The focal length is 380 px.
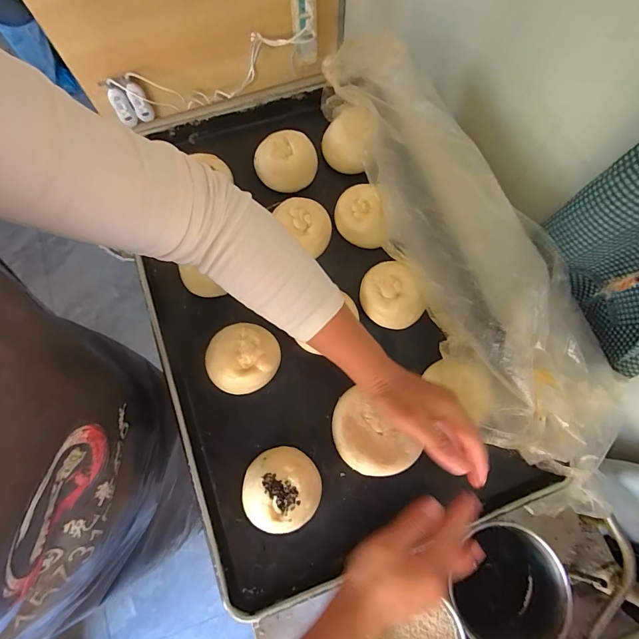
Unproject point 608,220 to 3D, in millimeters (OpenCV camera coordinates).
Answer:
(293, -100, 387)

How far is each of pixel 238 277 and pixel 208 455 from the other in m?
0.239

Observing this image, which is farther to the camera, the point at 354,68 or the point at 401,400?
the point at 354,68

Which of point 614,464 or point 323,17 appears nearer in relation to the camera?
point 614,464

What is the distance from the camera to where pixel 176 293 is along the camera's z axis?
496mm

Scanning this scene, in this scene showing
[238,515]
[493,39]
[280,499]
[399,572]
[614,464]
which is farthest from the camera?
[493,39]

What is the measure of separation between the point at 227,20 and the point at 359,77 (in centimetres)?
50.5

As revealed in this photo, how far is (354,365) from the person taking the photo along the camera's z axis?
0.354 m

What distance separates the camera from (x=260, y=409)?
0.479m

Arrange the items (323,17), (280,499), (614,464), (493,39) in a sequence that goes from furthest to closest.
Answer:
1. (323,17)
2. (493,39)
3. (614,464)
4. (280,499)

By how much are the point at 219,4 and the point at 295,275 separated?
796 mm

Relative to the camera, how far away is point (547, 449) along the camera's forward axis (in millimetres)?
386

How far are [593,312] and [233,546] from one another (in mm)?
475

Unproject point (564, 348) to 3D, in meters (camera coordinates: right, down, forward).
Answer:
(0.269, 0.032, 0.418)

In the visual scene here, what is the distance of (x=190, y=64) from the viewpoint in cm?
88.4

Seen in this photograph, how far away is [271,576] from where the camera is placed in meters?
0.383

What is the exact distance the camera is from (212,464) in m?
0.453

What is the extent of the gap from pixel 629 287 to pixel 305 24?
83.0cm

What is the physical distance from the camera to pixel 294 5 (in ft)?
2.645

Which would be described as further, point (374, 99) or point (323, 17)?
point (323, 17)

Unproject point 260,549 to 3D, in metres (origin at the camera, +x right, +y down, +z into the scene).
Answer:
(-0.062, 0.243, 0.403)

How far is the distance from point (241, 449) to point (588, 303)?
43.9 cm

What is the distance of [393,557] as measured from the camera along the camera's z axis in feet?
0.958
